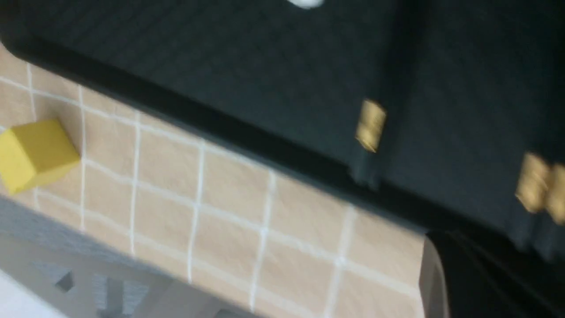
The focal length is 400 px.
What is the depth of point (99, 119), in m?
0.258
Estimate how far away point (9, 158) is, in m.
0.264
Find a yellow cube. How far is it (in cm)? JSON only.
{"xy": [40, 155], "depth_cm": 26.3}
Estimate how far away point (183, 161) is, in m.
0.241
